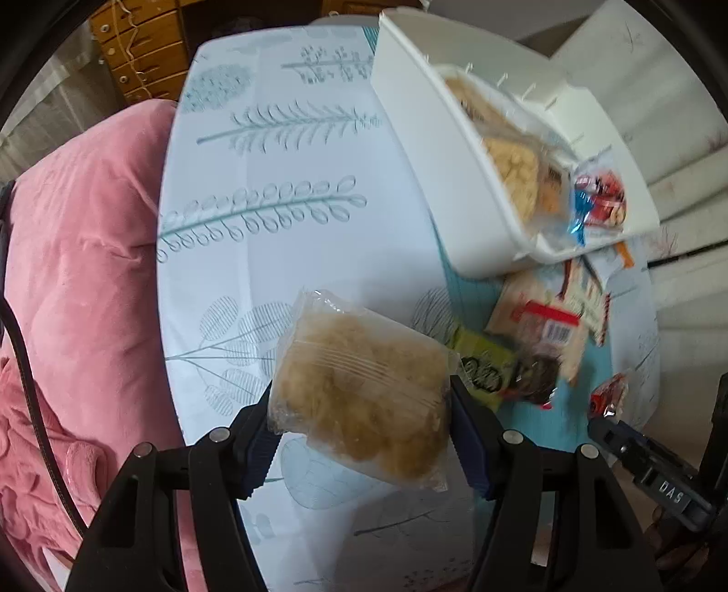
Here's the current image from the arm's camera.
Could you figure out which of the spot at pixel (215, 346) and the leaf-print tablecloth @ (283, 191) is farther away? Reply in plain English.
Between the spot at pixel (215, 346) and the leaf-print tablecloth @ (283, 191), the greater distance from the camera belongs to the leaf-print tablecloth @ (283, 191).
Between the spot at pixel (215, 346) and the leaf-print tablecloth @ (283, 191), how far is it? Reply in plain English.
The vector from the leaf-print tablecloth @ (283, 191) to the spot at pixel (215, 346) has a length of 0.118 m.
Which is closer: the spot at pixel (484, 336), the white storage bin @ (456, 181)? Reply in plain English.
Out of the spot at pixel (484, 336) and the white storage bin @ (456, 181), closest to the camera is the white storage bin @ (456, 181).
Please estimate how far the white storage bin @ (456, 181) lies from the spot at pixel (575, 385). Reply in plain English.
From the white storage bin @ (456, 181) to the spot at pixel (575, 385) it is 0.233 m.
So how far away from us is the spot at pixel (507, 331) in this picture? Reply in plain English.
The spot at pixel (507, 331) has a depth from the camera of 0.196 m.
